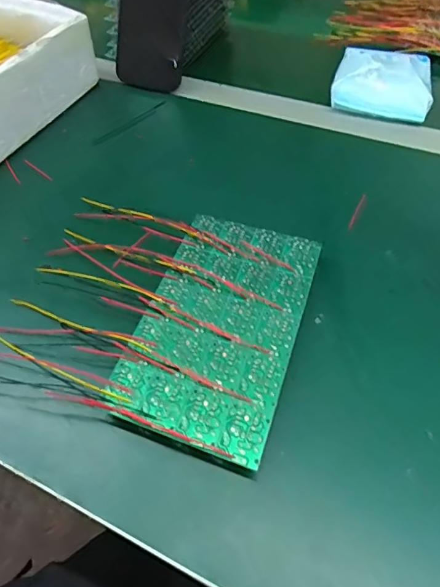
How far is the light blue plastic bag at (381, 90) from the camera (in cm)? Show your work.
Opposite edges: (331, 85), (433, 98)
Real size: about 11.0 cm
Size in the image = sqrt((433 - 331)^2 + (98 - 85)^2) = 103 px
Focal length: about 460 px
Depth = focal length * real size / size in the image = 460 * 11.0 / 103 = 49.1 cm
